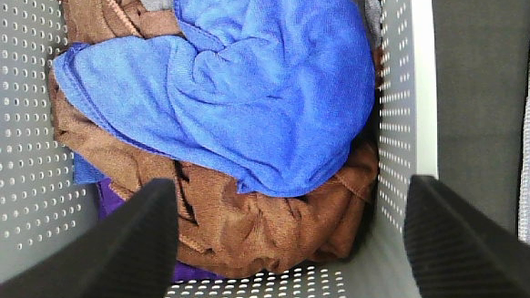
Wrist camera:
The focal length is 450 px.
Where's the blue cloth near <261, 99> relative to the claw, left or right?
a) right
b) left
b)
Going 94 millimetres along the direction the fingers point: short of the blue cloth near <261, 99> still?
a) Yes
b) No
a)
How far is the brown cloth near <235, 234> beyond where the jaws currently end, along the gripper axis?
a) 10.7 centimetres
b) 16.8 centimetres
b)
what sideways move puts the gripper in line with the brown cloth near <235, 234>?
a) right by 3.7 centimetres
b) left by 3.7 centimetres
b)
